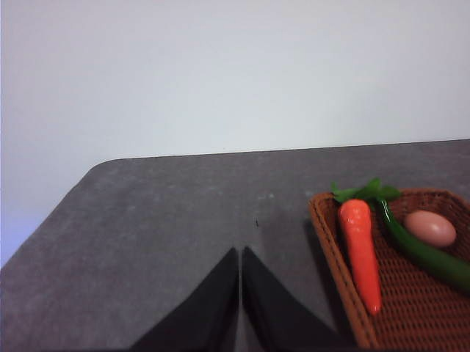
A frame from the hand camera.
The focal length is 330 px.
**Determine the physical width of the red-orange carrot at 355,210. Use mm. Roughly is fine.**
27

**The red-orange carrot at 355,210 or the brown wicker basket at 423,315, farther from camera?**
red-orange carrot

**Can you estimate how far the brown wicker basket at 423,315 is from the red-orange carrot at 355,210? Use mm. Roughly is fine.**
128

